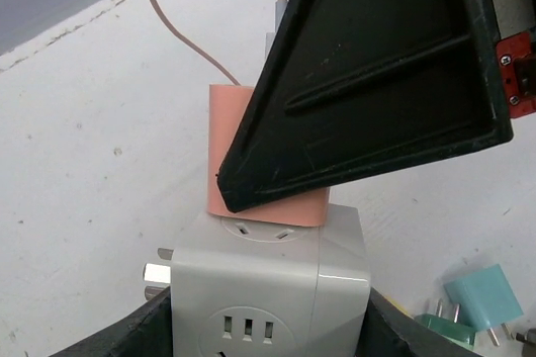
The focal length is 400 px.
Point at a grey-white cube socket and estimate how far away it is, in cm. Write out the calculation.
Position in the image: (269, 296)
Edges: (172, 310), (364, 310)
Span in the image = 364 - 172 = 192 px
Physical span ≈ 5.7 cm
Distance from the camera = focal length * physical span / span in the image = 400 * 5.7 / 192 = 11.9 cm
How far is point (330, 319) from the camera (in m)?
0.12
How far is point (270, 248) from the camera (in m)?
0.12
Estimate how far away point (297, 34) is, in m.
0.10
